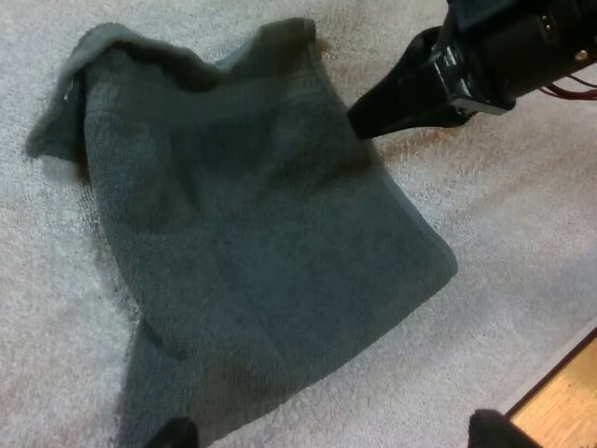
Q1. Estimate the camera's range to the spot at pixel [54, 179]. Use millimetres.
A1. 365 mm

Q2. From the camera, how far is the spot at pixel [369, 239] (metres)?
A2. 0.421 m

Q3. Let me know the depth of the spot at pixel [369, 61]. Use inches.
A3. 18.9 in

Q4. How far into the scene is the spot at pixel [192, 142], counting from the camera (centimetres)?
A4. 39.0 cm

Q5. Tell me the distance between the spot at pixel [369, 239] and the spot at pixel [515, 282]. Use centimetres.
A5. 12.7 cm

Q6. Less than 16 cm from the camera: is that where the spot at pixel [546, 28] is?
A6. no

